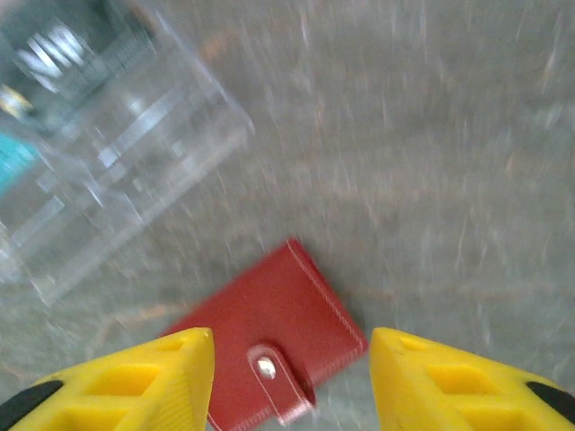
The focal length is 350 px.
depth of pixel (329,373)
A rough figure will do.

189 mm

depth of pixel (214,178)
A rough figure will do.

225 mm

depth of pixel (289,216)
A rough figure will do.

212 mm

